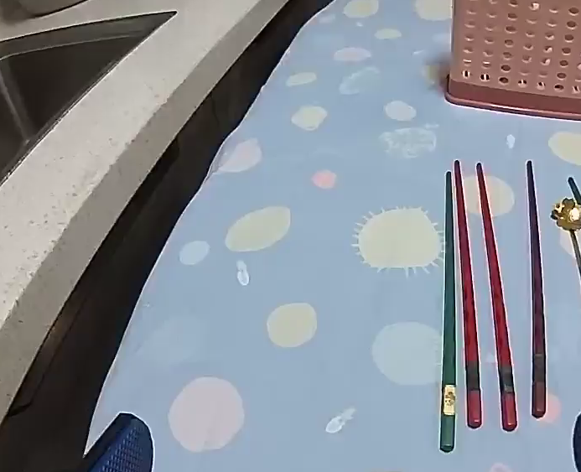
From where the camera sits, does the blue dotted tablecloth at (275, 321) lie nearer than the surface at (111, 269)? Yes
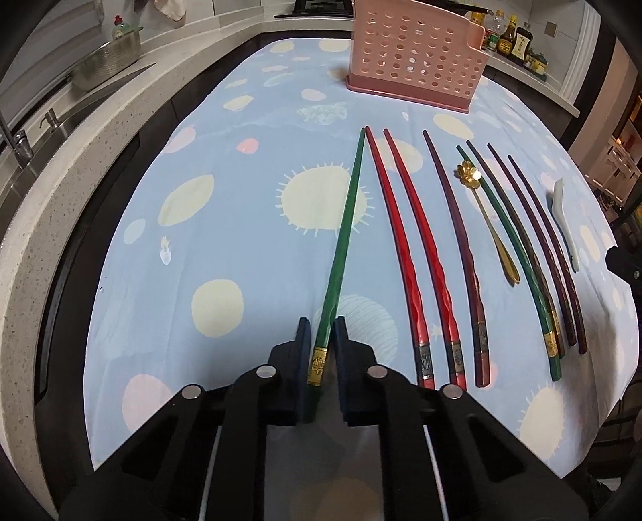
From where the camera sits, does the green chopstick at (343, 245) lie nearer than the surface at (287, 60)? Yes
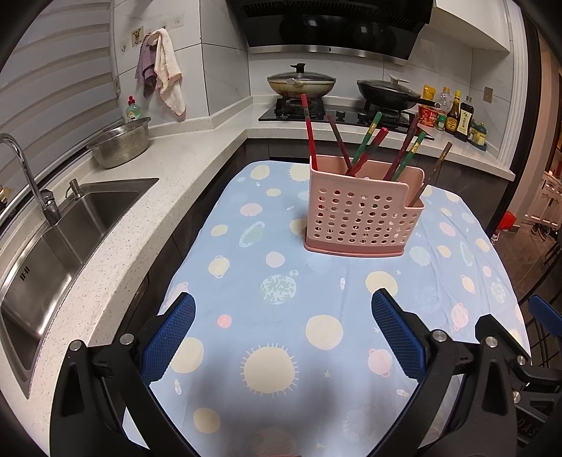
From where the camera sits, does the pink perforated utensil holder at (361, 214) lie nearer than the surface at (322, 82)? Yes
